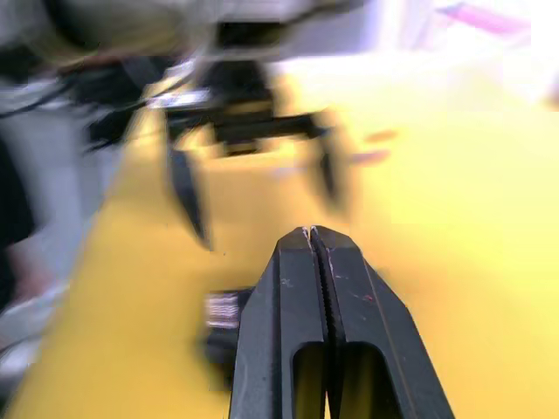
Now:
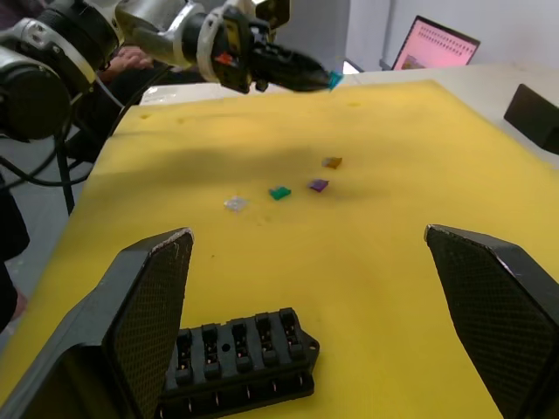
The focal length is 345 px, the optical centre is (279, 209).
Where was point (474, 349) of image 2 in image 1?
on the gripper
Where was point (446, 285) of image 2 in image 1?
on the gripper
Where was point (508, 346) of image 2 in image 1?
on the gripper
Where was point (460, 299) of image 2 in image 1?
on the gripper
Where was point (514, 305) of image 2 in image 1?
on the gripper
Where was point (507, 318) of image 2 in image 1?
on the gripper
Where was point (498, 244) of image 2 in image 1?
on the gripper
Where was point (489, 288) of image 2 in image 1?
on the gripper
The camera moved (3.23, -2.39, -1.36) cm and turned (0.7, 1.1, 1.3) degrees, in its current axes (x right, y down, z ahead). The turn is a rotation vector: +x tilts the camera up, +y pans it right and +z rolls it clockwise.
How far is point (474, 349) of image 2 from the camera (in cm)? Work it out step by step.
Match in image 1: it moves with the camera, so can't triangulate
Depth by eye ~ 8.1 cm
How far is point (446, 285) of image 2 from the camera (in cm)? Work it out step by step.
Match in image 1: it moves with the camera, so can't triangulate
Depth by eye ~ 9.4 cm
